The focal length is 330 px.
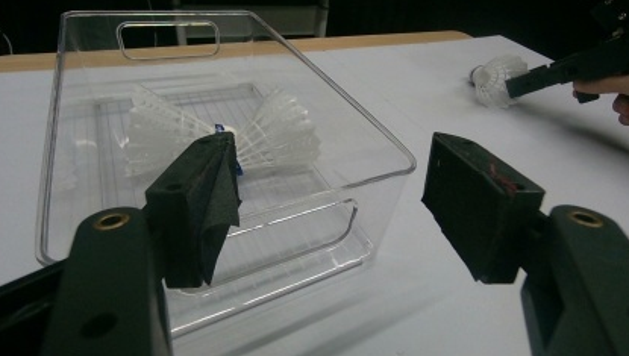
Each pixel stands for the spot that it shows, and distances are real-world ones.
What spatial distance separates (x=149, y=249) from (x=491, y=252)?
78 mm

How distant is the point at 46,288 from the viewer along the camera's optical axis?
6.3 cm

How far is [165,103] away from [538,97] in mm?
471

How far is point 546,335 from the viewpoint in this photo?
6.5cm

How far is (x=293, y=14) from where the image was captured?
5.589ft

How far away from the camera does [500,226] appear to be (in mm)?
77

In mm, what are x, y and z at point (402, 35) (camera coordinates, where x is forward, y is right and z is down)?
(636, 171, -277)

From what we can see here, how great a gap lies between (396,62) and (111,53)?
35.6 centimetres

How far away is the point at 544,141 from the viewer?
1.175ft

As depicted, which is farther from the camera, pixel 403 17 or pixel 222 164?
pixel 403 17

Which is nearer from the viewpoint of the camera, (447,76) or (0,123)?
(0,123)

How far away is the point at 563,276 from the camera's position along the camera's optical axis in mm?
61

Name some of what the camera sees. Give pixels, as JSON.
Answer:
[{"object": "clear plastic box", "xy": [375, 138]}]

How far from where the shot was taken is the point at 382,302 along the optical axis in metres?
0.190

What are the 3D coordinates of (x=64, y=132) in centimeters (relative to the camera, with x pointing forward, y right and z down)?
(17.3, -13.1, -2.4)

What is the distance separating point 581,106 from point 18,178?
61.4cm

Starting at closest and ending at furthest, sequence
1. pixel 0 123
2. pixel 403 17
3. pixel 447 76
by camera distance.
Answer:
pixel 0 123, pixel 447 76, pixel 403 17

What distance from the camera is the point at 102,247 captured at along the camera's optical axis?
0.209ft
